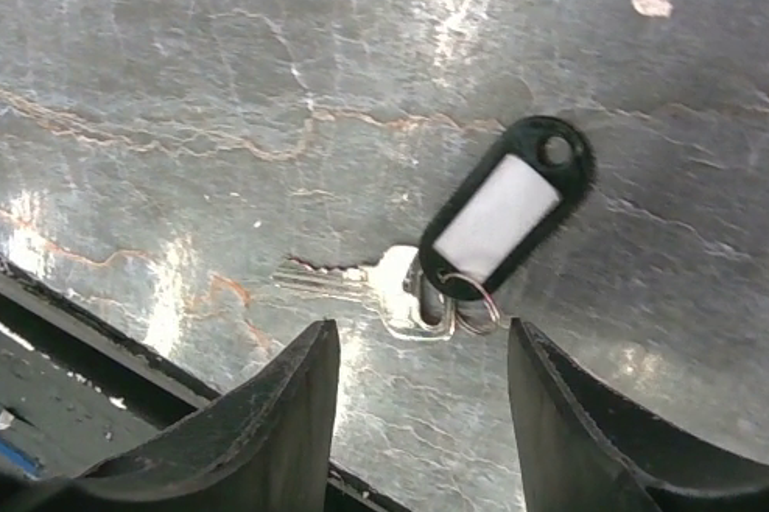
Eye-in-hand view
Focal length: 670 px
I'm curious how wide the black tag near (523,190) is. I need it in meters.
0.021 m
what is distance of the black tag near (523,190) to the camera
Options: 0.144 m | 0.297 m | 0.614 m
0.144 m
